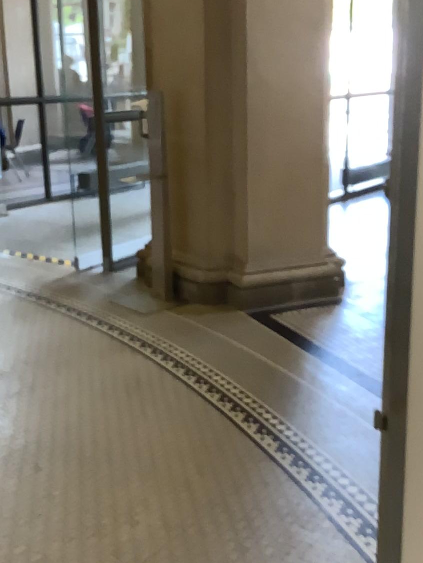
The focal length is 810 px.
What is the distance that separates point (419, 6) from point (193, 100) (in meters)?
4.13

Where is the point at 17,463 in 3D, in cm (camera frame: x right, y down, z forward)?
(-75, 71, 316)

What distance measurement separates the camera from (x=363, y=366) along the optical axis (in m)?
4.08

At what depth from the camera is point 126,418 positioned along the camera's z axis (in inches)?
140

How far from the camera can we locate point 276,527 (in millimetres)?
2706

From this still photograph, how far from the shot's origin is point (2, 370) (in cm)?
413

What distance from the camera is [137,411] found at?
12.0ft

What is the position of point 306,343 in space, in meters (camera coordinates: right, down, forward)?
(0.52, 0.34, 4.45)

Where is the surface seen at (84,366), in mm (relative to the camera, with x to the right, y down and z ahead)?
(-652, 439, 4195)

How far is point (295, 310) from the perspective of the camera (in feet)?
16.3

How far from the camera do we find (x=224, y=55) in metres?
4.81

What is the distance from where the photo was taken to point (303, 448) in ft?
10.7

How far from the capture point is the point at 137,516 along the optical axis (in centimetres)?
279

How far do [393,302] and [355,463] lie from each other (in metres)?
2.24
